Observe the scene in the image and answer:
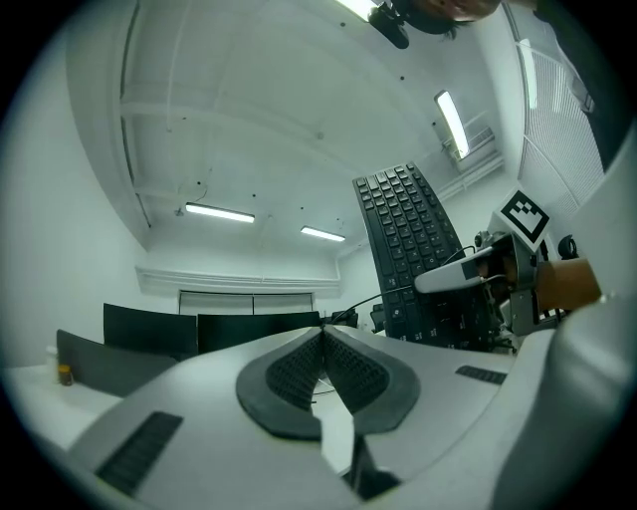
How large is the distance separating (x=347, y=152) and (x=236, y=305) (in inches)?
165.15

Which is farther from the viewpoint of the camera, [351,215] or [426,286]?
[351,215]

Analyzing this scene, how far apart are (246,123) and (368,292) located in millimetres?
4466

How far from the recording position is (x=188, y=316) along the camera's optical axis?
673 millimetres

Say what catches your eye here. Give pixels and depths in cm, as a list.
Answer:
- keyboard [408, 234]: 19.3 cm

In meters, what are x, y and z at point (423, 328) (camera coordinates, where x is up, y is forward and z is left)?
(-0.090, 0.146, -0.122)

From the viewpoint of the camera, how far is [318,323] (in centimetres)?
82.9

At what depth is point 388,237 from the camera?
0.208m

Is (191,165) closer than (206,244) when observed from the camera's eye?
Yes

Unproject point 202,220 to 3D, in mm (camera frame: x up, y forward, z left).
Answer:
(746, 2986, 2789)

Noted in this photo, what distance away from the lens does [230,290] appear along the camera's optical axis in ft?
10.714

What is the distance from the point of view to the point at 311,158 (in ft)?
7.616

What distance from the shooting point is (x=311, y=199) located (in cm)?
317.0

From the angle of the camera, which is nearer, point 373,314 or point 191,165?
point 191,165

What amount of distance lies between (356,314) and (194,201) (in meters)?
4.680

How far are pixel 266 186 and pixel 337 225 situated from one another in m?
2.154

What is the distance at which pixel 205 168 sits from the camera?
6.648 ft

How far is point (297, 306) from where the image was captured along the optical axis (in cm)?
428.3
